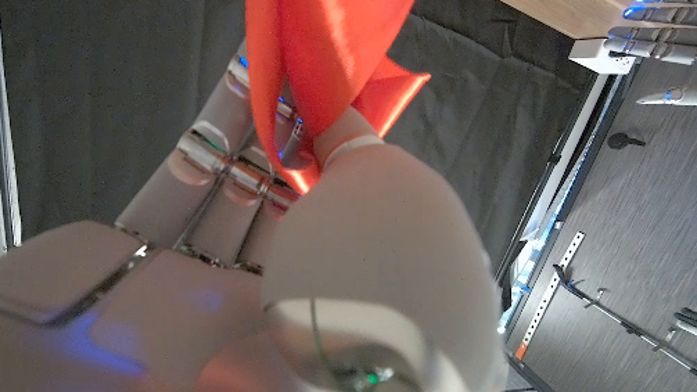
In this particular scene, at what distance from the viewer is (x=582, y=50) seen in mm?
902

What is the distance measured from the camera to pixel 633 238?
1.868 meters

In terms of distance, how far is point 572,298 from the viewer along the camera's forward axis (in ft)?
6.750

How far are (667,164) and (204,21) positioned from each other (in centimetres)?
223.6

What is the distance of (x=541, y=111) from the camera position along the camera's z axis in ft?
3.436

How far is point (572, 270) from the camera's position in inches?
81.80

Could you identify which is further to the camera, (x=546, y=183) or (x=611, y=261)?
(x=611, y=261)

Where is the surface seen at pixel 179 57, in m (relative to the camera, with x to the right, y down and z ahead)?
(-0.382, -0.289, 0.642)

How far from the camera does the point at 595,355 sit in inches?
76.34

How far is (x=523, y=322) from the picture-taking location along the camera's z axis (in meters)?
2.287

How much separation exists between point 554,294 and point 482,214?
1.385m

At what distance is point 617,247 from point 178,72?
2.294 metres

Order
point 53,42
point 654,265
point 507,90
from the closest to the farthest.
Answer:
point 53,42, point 507,90, point 654,265

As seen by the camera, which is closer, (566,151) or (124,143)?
(124,143)

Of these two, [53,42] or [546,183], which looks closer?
[53,42]

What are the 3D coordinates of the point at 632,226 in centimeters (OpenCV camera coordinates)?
(148.8, 15.0, 187.9)

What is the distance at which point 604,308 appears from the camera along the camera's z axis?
192.5 centimetres

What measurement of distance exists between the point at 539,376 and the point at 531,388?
0.098 m

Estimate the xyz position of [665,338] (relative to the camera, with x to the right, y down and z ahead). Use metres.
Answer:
(1.504, 0.637, 1.726)

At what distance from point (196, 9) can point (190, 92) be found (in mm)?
163

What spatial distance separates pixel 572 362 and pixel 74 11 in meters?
2.675

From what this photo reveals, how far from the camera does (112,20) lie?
0.572 metres

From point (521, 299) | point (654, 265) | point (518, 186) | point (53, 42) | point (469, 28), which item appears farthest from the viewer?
point (521, 299)
